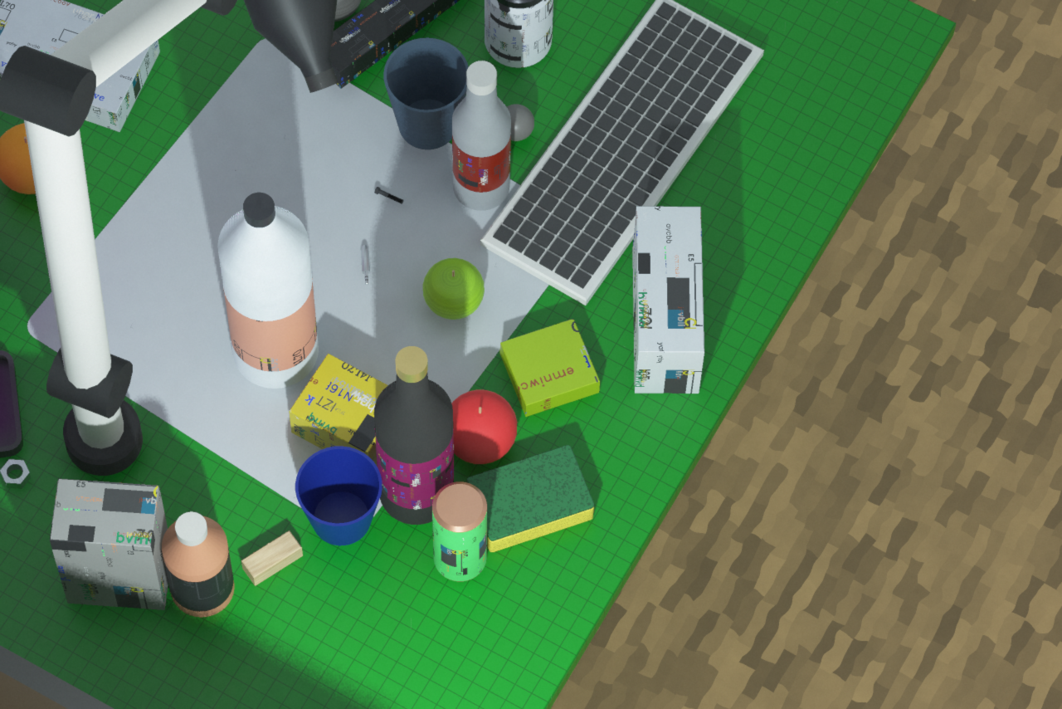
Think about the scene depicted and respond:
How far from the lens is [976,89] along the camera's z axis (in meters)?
4.61

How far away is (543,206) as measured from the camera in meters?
3.62

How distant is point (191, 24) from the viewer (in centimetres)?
372.8

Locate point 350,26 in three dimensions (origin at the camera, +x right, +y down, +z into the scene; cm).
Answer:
(-19.2, -34.9, 368.7)

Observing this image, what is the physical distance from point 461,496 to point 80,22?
72.0 cm

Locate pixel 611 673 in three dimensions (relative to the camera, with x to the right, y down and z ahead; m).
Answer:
(0.098, 0.390, 4.242)

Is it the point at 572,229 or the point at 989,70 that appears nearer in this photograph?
the point at 572,229

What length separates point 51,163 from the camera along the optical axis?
2.99m

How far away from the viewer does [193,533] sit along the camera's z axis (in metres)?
3.30

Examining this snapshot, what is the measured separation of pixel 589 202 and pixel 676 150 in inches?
4.40

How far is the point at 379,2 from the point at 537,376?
0.47 metres

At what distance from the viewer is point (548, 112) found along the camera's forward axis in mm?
3687

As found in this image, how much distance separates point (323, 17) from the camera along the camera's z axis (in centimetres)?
340.9

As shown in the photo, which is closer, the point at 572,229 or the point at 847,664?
the point at 572,229

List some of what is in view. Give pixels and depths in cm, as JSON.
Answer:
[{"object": "plug", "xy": [365, 262], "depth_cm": 359.5}]

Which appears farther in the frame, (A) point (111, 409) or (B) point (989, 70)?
(B) point (989, 70)

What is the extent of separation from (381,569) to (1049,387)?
50.01 inches

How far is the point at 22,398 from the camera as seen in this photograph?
353.2cm
